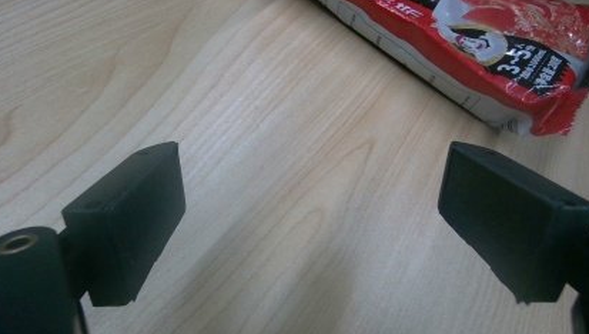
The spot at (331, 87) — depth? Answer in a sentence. The spot at (331, 87) lies at roughly 17.7 centimetres from the camera.
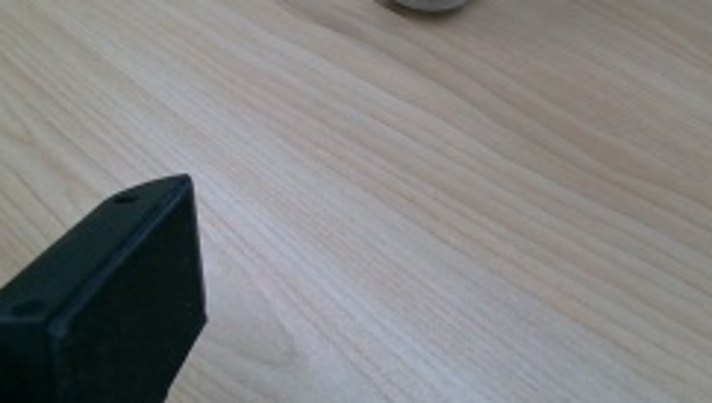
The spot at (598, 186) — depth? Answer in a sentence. The spot at (598, 186) lies at roughly 20.8 centimetres from the camera.
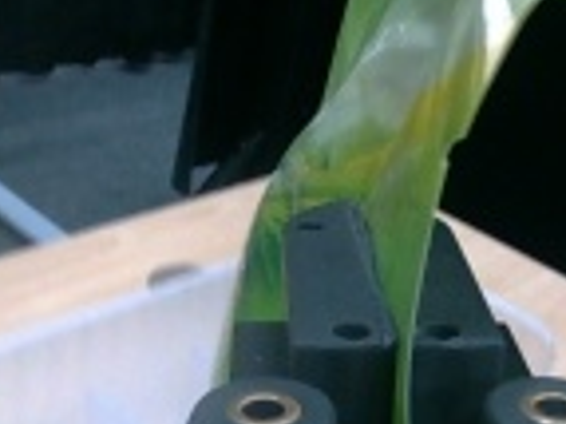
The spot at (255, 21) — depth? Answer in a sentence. The spot at (255, 21) lies at roughly 165.9 centimetres from the camera.
